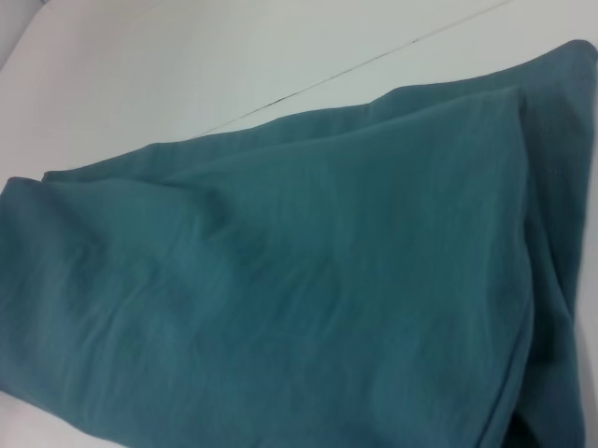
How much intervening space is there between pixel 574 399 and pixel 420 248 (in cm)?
9.1

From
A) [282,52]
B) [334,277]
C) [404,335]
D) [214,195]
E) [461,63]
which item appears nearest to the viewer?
[404,335]

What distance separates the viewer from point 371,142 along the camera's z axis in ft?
1.056

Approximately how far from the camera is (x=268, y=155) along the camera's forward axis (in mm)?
381

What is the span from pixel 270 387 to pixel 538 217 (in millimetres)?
146

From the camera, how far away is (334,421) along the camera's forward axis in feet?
0.808

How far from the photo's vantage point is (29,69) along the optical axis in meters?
0.919

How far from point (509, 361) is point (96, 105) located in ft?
1.869

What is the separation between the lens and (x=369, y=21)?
0.421m

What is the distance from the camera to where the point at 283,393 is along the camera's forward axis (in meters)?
0.267

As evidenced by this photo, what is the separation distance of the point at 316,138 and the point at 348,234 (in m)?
0.093

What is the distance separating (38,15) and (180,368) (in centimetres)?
101.8

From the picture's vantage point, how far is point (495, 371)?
0.217 metres

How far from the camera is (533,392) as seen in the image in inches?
8.44

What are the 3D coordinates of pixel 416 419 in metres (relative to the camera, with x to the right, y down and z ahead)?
(0.044, 0.075, 0.222)

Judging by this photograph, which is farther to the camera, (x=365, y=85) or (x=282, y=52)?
(x=282, y=52)

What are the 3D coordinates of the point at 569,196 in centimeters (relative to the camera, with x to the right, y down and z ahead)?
(11.6, -1.3, 25.0)

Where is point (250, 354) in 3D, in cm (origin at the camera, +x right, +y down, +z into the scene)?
(-2.7, 6.6, 29.1)

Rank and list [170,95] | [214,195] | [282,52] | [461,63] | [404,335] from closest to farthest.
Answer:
[404,335] → [461,63] → [214,195] → [282,52] → [170,95]

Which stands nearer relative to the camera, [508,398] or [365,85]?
[508,398]

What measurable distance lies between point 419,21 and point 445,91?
0.082 meters

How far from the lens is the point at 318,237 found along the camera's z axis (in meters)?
0.313

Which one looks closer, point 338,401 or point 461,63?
point 338,401
